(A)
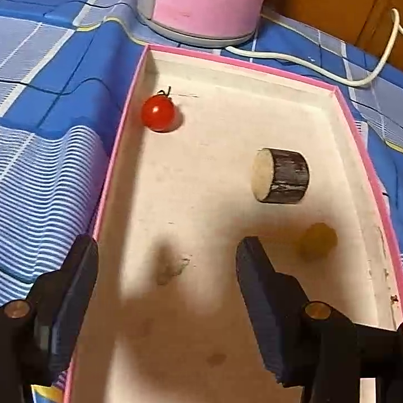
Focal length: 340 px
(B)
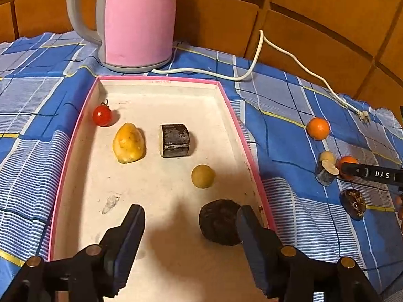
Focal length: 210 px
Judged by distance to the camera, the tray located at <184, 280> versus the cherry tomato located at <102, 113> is closer.
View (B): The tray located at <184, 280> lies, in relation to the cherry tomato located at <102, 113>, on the right side of it in the image.
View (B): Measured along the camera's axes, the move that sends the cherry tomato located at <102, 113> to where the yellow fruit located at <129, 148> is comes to 4.3 cm to the right, 4.4 cm down and 2.5 cm back.
